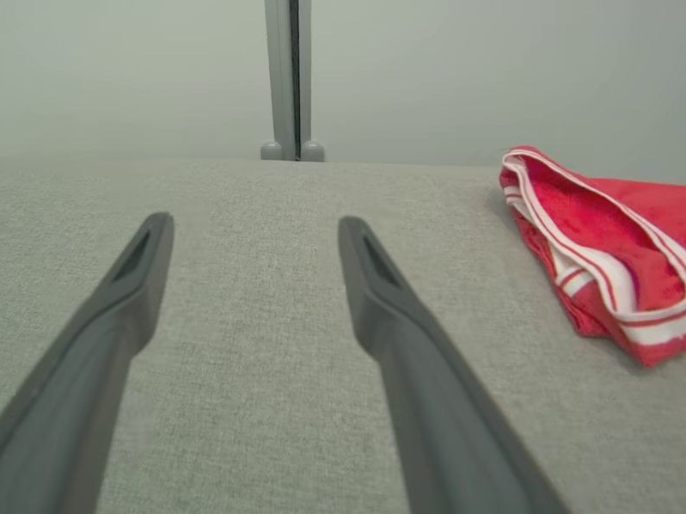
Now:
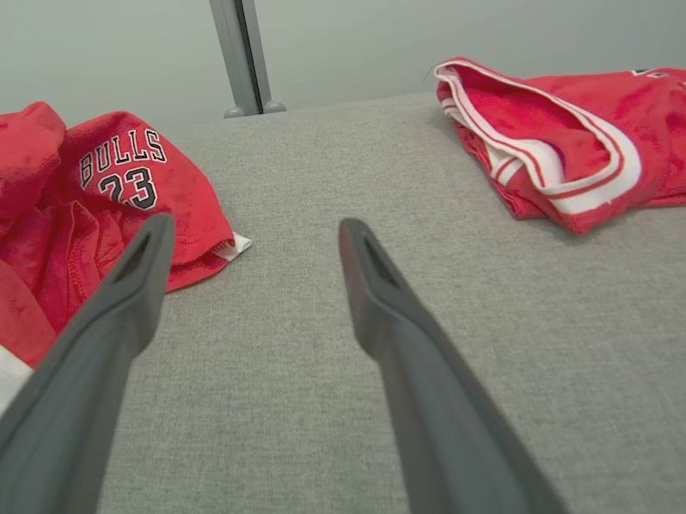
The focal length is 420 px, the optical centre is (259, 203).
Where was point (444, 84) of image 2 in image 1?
[509, 172]
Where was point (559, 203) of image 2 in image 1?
[630, 330]
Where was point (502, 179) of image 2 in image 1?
[568, 289]
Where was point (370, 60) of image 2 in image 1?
[417, 117]
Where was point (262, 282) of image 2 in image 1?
[311, 362]
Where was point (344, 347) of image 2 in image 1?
[396, 455]
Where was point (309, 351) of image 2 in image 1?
[359, 454]
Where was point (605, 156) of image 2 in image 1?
[679, 286]
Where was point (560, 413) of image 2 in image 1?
out of view
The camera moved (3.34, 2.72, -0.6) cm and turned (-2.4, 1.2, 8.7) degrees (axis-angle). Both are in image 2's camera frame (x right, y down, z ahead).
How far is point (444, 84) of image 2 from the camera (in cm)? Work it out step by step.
Match in image 1: (509, 172)
Lens distortion: small
With the camera's turn undone = (509, 172) rotated by (2.4, -1.2, -8.7) degrees = (490, 118)
Disparity in x = 490 - 444 = 46 px
Pixels from centre = 490 - 259 = 231 px
Depth = (focal length × move right - pixels from centre × move ahead) / disparity = (420 × 3.34 - 231 × (-0.6)) / 46 = (1402.8 - (-138.6)) / 46 = 1541.4 / 46 = 33.5 cm
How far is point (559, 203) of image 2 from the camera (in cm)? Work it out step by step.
Match in image 1: (630, 330)
Lens distortion: too large to triangulate
Depth by eye ≈ 21.7 cm
